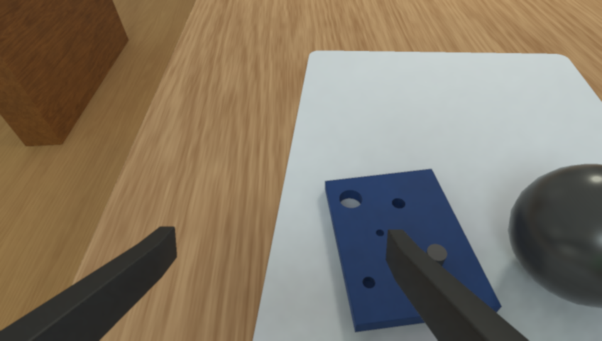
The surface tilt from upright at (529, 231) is 13 degrees.
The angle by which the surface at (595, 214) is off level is 36 degrees.
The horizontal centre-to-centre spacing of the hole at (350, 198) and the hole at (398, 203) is 2.9cm.
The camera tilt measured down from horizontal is 46 degrees.
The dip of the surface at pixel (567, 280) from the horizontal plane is 89 degrees.
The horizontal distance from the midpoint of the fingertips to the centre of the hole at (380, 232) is 6.0cm.
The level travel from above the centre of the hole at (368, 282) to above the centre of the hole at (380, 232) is 3.2cm.
